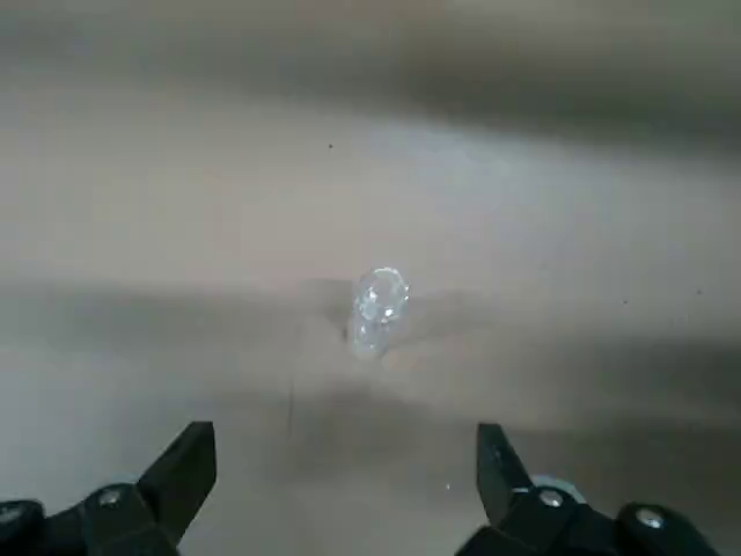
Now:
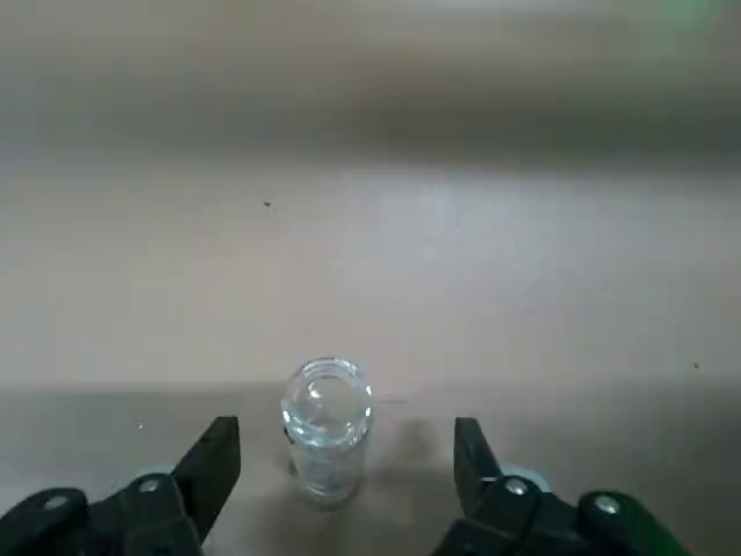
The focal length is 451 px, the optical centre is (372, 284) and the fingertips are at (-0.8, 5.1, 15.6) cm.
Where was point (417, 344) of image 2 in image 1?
[437, 264]
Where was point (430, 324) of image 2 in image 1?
[446, 251]
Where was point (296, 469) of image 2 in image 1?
[348, 334]
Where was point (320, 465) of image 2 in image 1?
[366, 331]
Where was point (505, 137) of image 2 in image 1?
[525, 103]
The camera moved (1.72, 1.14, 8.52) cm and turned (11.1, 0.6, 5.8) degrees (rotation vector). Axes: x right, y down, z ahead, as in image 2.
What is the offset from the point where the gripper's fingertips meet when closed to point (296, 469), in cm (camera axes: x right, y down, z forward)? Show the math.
Match in image 1: (348, 334)
Lens distortion: small
Corrected for the turn = (348, 334) rotated by (-11.1, -0.6, -5.8) degrees = (352, 428)
Parallax in x = 352 - 296 = 56 px
Pixels from centre = 352 - 372 = -20 px
Depth = (focal length · move right - pixels from centre · move ahead) / parallax = (451 · 1.72 - (-20) · 8.52) / 56 = (775.72 - (-170.4)) / 56 = 946.12 / 56 = 16.9 cm
Right of the camera = (x - centre x) · depth / focal length = (296 - 372) · 16.9 / 451 = -2.8 cm
Down from the camera = (y - centre y) · depth / focal length = (469 - 284) · 16.9 / 451 = 6.9 cm
Offset = (right, down, depth) - fingertips = (-2.8, 6.9, 16.9) - (-0.8, 5.1, 15.6) = (-2.0, 1.8, 1.3) cm
Would closing now pinch that exact spot? no
